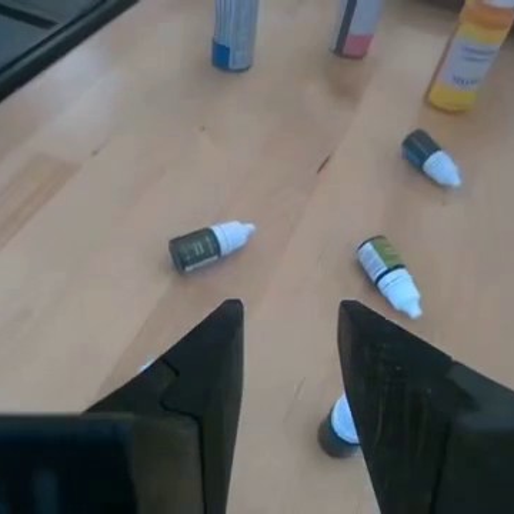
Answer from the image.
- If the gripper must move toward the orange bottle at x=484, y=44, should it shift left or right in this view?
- right
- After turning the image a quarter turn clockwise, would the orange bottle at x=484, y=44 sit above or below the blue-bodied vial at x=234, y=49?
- below
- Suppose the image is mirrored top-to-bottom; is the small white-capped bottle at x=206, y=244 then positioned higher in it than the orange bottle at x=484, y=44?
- yes
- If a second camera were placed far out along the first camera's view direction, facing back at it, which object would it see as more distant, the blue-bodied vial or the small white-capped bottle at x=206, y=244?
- the small white-capped bottle
